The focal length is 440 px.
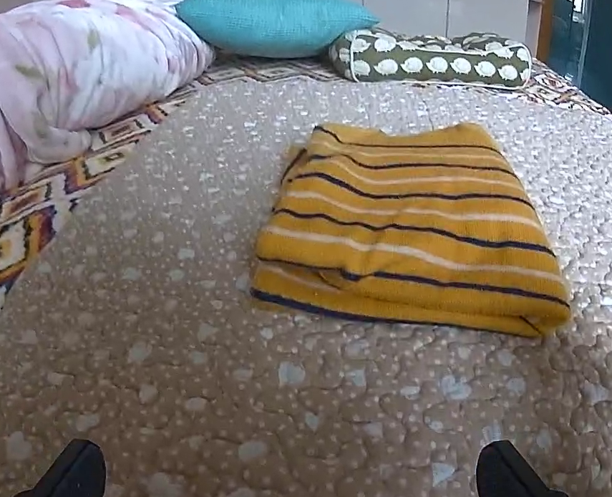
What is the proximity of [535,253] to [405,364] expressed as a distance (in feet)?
0.40

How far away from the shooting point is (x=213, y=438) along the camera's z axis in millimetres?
203

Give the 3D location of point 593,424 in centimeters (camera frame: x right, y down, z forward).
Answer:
(17.1, 9.6, 20.4)

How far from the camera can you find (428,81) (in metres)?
0.83

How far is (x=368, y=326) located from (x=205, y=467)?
0.14 meters

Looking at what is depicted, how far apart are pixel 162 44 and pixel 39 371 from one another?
25.93 inches

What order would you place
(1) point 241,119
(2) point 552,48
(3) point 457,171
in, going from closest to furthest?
(3) point 457,171 → (1) point 241,119 → (2) point 552,48

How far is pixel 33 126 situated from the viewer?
46.7cm

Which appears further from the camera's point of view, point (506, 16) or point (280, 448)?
point (506, 16)

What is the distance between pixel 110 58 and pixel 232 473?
0.62 m

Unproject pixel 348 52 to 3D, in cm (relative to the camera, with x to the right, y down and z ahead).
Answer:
(8.6, -39.5, 82.0)

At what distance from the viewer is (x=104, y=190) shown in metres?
0.46

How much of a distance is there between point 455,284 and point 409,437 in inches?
4.03

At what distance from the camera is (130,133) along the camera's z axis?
2.142 ft

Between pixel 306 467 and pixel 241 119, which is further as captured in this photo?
pixel 241 119

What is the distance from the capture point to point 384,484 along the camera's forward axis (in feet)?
0.61

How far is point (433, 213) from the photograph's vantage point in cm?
30.1

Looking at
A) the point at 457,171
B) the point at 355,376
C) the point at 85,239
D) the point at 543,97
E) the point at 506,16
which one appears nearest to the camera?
the point at 355,376

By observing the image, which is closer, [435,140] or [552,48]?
[435,140]

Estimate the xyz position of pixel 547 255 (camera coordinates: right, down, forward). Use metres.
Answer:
(0.166, 0.000, 0.271)

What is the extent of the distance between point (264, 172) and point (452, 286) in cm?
27.6

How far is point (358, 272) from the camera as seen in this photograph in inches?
10.64

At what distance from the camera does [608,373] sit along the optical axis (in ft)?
0.76
